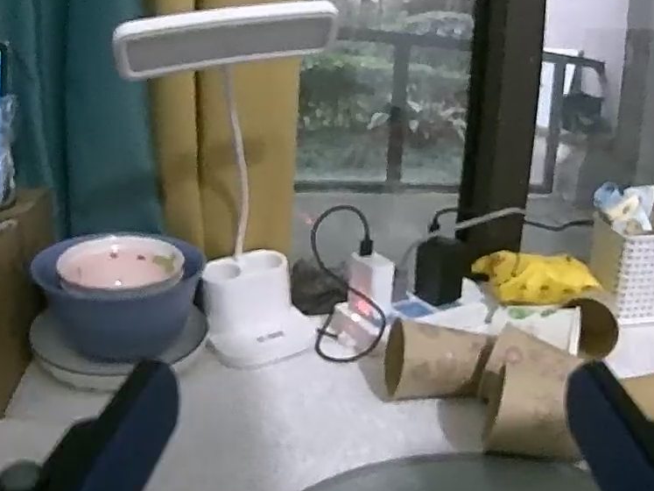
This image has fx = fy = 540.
What depth does the camera see the brown paper cup seen at (426, 359) at (millimetres)? Just the number.
Answer: 427
Compute the depth of the white basket seen at (636, 268) in camera coordinates. Measure in millimetres. Just the number.
Answer: 570
open gripper how much for the brown paper cup seen at (426, 359) (millimetres)? Just the number.
Answer: 61
